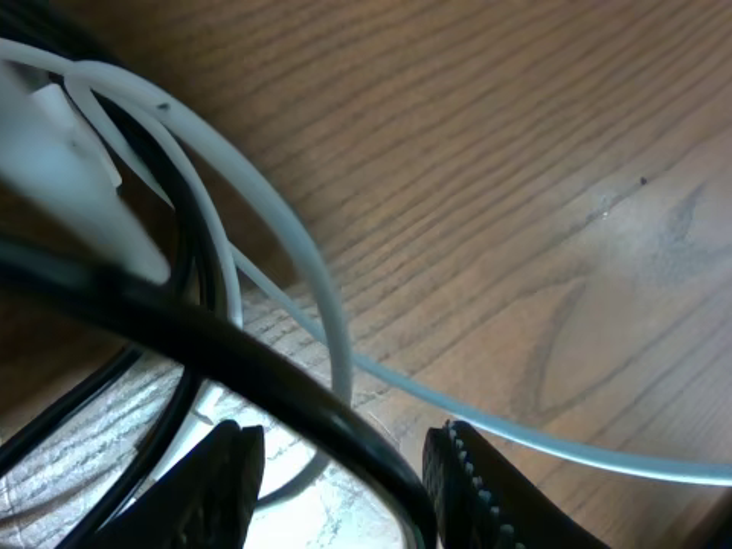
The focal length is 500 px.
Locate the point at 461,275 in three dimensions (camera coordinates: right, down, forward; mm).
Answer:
(29, 0, 152)

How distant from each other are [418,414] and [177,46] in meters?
0.12

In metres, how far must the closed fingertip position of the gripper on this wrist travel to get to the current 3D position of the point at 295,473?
0.05

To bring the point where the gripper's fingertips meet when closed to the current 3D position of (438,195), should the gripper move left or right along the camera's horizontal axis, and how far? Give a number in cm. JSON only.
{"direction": "right", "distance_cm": 2.5}

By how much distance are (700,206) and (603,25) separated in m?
0.10

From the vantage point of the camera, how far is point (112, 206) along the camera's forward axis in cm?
10.0

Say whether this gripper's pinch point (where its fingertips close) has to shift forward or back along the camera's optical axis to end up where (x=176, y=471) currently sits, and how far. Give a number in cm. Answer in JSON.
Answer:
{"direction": "back", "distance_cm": 2.4}

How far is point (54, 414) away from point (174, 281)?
37mm

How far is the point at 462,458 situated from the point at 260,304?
0.201 feet

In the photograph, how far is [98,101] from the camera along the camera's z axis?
0.09 meters

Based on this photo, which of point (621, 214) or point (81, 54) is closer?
point (81, 54)

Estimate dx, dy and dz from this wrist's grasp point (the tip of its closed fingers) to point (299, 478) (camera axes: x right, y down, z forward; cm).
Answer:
(-1.4, 2.3, 4.2)

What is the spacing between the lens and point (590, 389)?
19.9 cm

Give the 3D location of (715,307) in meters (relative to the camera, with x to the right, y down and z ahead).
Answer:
(0.163, 0.015, 0.236)

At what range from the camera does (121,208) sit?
10.2cm

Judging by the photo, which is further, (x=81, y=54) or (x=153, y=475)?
(x=153, y=475)

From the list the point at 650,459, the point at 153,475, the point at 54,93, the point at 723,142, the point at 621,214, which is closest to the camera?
the point at 54,93

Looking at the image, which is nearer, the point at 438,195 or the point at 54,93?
the point at 54,93

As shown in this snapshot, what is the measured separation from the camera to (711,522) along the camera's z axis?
282 mm

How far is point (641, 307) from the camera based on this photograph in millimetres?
205

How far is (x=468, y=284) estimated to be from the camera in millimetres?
154

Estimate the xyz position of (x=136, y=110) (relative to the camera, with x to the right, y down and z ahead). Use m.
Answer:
(-0.046, -0.033, 0.097)

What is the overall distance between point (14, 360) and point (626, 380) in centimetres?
21.4

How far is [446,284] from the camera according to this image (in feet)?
0.49

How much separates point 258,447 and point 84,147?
6.9 cm

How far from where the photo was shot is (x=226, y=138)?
0.11 meters

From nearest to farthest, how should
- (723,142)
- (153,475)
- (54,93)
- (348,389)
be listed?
(54,93) < (153,475) < (348,389) < (723,142)
